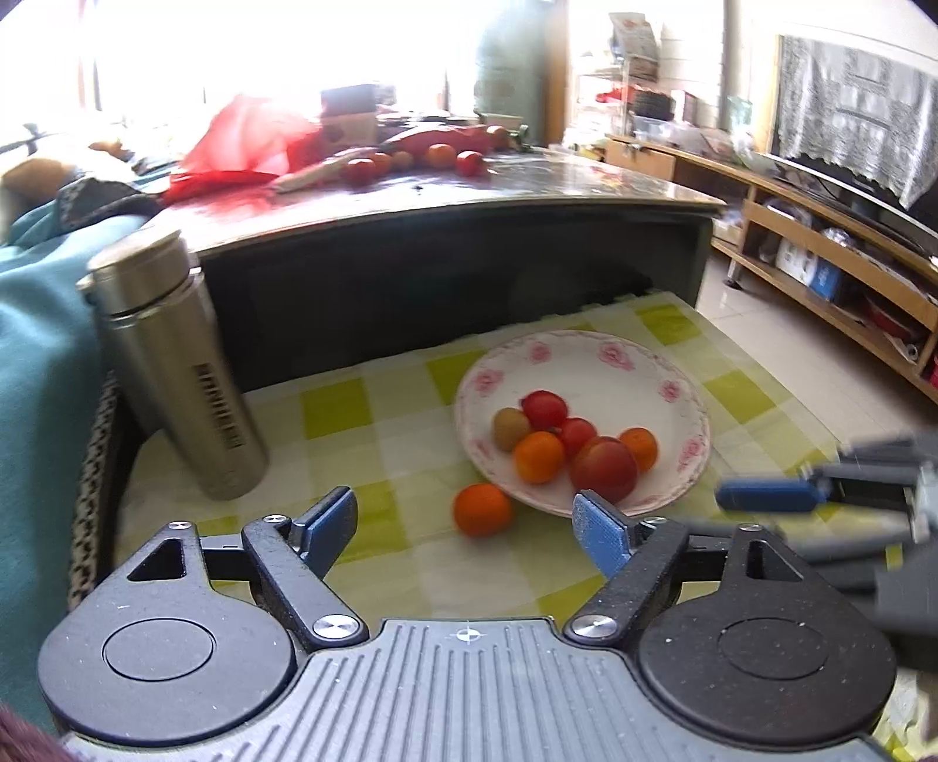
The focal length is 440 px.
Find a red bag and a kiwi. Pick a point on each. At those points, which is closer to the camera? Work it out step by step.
Red bag: pixel (247, 141), depth: about 46.5 cm
Kiwi: pixel (509, 428), depth: about 29.2 cm
Depths: 29.2 < 46.5
Closer: kiwi
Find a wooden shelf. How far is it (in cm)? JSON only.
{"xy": [833, 258], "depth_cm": 83.6}
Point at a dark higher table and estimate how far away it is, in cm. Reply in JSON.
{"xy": [469, 200], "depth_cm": 32.4}
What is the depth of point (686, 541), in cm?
8.5
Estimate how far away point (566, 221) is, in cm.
36.8
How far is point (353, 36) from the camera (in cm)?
182.3
